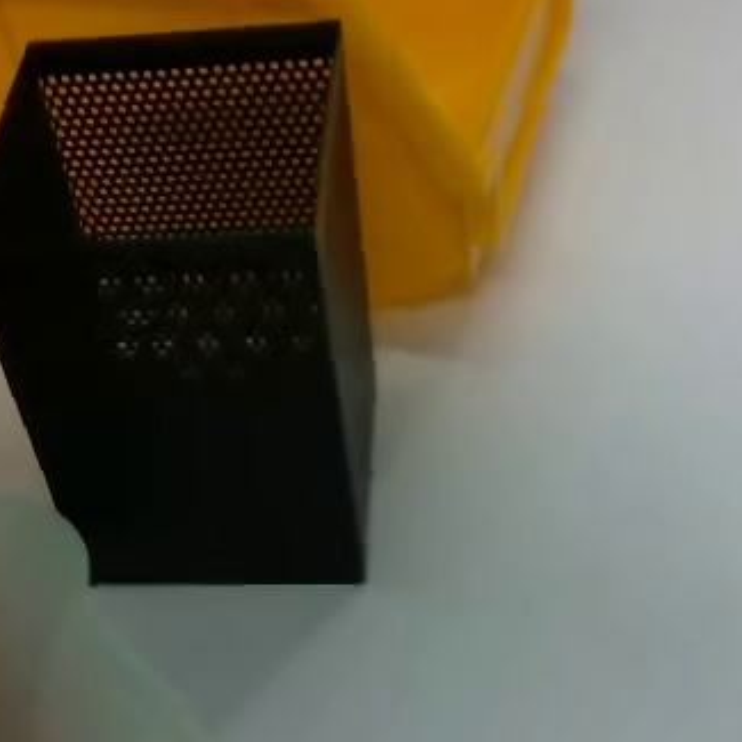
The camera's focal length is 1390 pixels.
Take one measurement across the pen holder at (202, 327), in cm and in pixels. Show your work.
True size: about 12.9 cm
Edges: (145, 34), (185, 583)
Size in pixels = sqrt((185 - 145)^2 + (583 - 34)^2) = 550 px
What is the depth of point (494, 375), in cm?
37.8
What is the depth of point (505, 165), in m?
0.376
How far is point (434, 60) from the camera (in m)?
0.437
